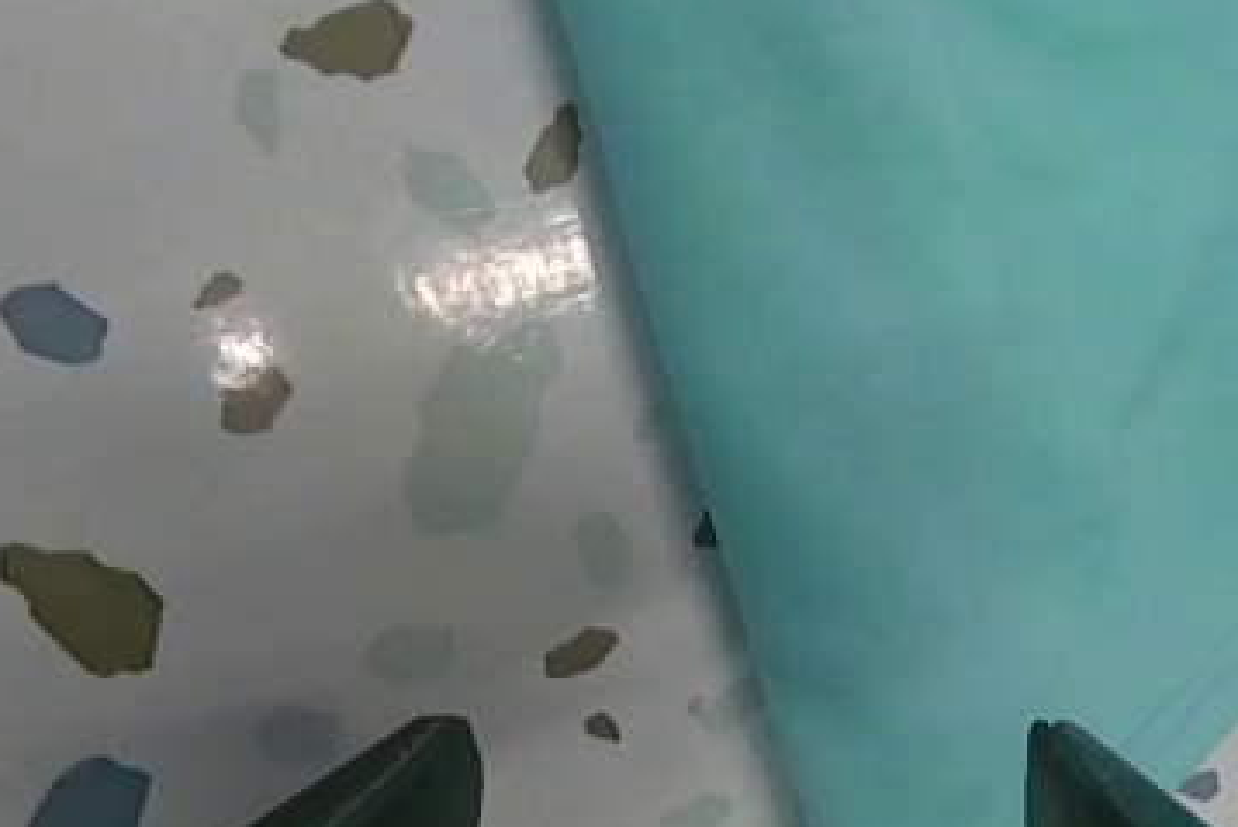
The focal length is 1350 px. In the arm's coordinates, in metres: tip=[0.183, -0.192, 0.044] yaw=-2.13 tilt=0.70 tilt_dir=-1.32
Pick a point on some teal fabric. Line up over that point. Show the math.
Teal fabric: at (1139, 98)
Where the gripper would land: (607, 617)
Offset right in the image ≈ 0.087 m
Offset up in the image ≈ 0.065 m
Image right, in the arm's axes = (cos(yaw), sin(yaw)) = (cos(-2.13), sin(-2.13)) = (-0.531, -0.848)
Image up, in the arm's axes = (-sin(yaw), cos(yaw)) = (0.848, -0.531)
Move = offset right × image right + offset up × image up = 0.087 × (-0.531, -0.848) + 0.065 × (0.848, -0.531) = (0.009, -0.108) m
Target = tip + move = (0.183, -0.192) + (0.009, -0.108) = (0.192, -0.300) m
Length of the move = √(0.009² + (-0.108)²) = 0.108 m
Lined up already (within 0.02 m)? 0.108 ≥ 0.02, so no
